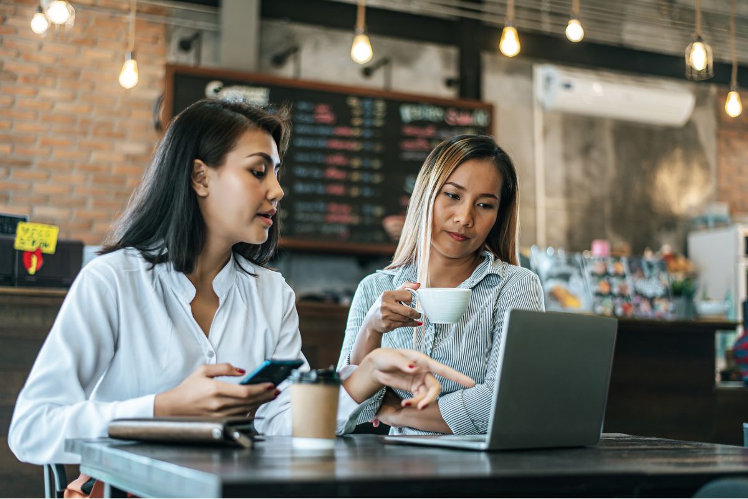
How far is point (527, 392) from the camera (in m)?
1.41
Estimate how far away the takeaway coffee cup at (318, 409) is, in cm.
133.6
